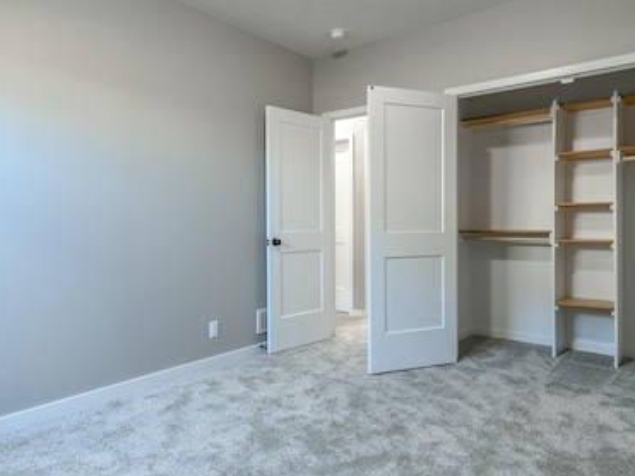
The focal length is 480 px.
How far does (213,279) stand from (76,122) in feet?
4.73

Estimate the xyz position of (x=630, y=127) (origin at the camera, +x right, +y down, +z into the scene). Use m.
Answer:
(2.33, -0.83, 3.67)

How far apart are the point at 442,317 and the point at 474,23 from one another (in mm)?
2206

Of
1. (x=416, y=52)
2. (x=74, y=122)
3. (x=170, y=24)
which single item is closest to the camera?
(x=74, y=122)

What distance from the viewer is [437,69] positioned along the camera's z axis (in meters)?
3.77

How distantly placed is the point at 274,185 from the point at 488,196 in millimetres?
1995

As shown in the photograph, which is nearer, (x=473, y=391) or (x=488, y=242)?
(x=473, y=391)

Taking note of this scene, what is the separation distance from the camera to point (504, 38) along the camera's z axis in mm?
3453

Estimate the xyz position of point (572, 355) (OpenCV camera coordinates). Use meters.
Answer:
(1.99, 0.92, 3.87)

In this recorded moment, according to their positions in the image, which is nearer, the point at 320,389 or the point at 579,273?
the point at 320,389

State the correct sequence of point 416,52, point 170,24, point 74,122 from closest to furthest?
point 74,122
point 170,24
point 416,52

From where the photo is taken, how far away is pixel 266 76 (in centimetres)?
398

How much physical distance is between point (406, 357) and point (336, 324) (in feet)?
5.15

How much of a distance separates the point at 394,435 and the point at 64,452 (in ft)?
5.26

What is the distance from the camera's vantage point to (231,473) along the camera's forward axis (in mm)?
2062

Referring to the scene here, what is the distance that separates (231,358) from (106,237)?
1384 millimetres

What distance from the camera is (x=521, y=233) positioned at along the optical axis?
399cm

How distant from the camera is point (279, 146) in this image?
3.89 meters

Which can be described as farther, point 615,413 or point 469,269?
point 469,269

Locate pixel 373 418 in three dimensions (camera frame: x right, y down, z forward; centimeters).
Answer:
(30, 99, 266)

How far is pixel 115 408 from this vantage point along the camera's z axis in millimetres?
2764

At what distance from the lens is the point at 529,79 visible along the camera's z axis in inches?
132

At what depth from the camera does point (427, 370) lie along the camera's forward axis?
3.52m
